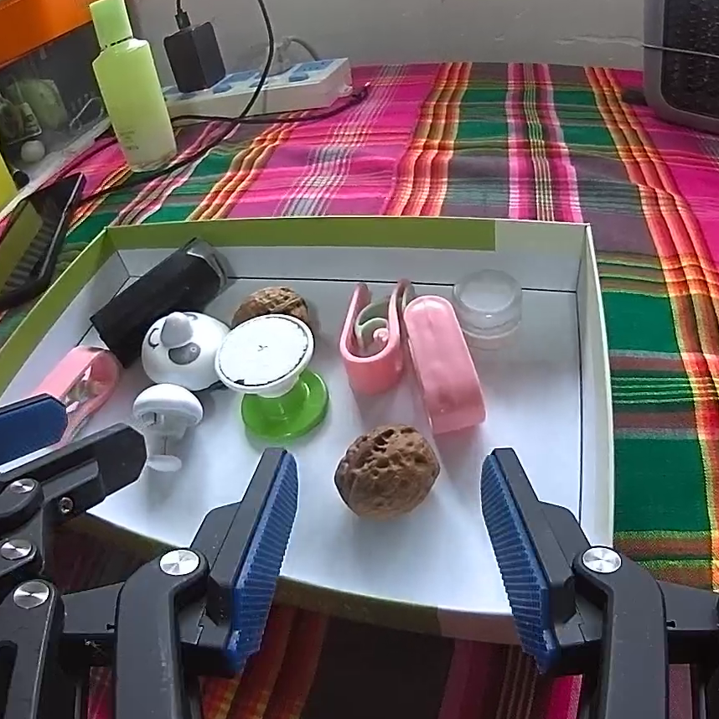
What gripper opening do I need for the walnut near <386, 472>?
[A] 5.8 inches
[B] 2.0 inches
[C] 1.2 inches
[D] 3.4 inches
[C] 1.2 inches
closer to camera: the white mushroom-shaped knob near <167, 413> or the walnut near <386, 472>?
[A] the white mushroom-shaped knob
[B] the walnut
[B] the walnut
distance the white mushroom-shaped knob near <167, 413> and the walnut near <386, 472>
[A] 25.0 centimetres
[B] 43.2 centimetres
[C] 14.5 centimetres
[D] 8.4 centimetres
[D] 8.4 centimetres
